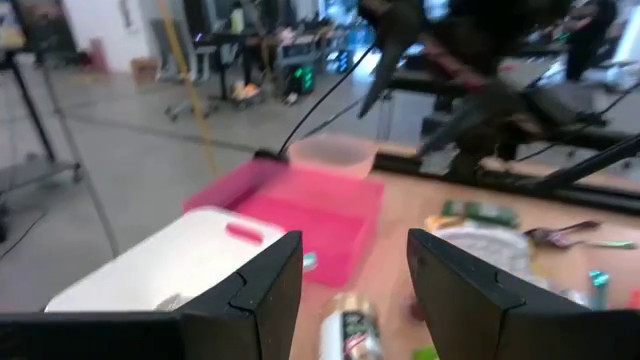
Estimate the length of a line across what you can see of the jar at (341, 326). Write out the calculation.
Actual size: about 5.1 cm
Endpoints: (321, 326), (377, 326)
Size in the image = 377 - 321 = 56 px
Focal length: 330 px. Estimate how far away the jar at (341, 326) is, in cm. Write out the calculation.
Distance from the camera = focal length * actual size / size in the image = 330 * 5.1 / 56 = 30.1 cm
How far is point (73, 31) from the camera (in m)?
5.17
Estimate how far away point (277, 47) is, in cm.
440.3
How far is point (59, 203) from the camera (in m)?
2.19
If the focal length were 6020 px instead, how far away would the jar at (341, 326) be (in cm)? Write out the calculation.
Distance from the camera = focal length * actual size / size in the image = 6020 * 5.1 / 56 = 548.2 cm
